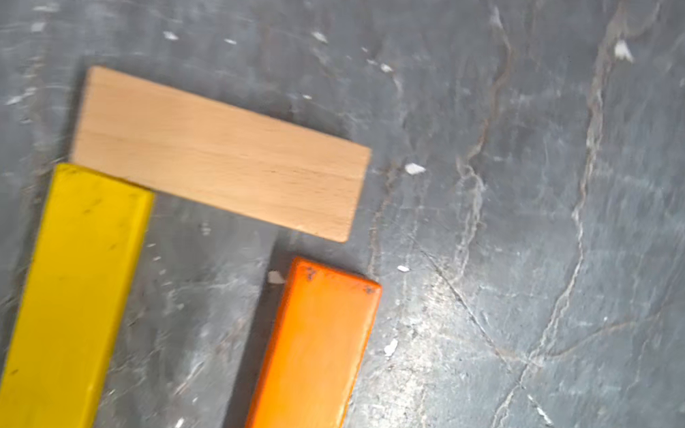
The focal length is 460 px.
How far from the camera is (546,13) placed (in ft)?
0.585

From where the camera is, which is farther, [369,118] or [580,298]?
[580,298]

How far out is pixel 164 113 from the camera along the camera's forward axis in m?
0.131

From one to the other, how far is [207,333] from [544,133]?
0.132 metres

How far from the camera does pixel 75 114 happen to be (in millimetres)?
137

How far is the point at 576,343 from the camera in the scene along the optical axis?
184mm

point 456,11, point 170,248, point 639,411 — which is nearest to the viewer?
point 170,248

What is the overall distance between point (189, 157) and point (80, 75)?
0.155ft

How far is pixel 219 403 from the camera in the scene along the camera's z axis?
0.151m

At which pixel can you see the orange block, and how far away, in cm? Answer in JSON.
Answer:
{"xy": [298, 405], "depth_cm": 14.4}

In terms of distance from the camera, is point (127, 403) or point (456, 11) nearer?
point (127, 403)

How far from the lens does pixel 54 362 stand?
0.404 ft

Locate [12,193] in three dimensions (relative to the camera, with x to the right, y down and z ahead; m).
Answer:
(-0.109, -0.007, 0.132)

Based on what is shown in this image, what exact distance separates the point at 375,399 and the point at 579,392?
0.074 m

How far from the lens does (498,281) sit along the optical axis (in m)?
0.176

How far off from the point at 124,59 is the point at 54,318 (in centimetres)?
8.1

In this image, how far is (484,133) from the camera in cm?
17.3

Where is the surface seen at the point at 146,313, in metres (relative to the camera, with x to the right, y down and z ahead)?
(-0.067, 0.032, 0.144)
